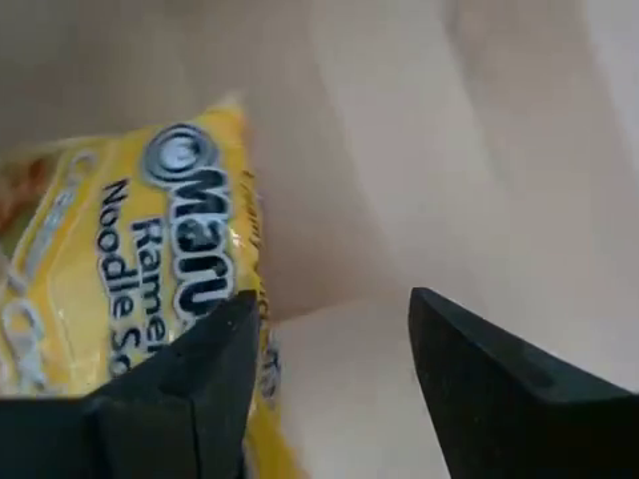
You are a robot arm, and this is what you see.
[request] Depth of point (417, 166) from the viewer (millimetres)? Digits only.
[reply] 145
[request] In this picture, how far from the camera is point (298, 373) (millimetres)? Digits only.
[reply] 142
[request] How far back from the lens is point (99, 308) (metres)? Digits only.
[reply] 0.096
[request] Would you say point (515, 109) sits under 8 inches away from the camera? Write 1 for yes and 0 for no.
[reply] 1
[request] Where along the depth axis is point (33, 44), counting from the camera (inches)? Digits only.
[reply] 5.7
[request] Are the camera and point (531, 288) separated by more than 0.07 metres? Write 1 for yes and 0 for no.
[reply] 1
